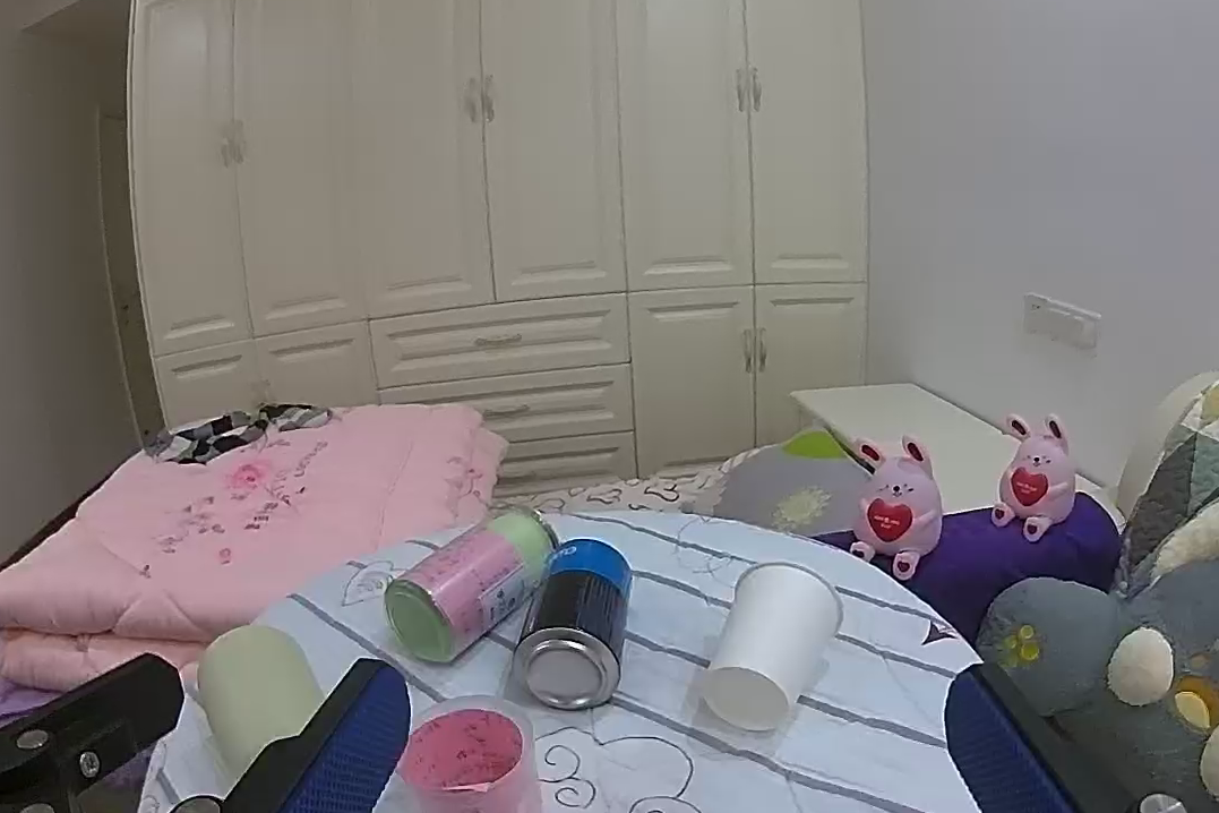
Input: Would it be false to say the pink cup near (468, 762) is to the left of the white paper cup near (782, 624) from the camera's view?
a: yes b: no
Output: b
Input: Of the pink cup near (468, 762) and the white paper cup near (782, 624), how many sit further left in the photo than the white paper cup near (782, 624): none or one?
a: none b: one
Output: b
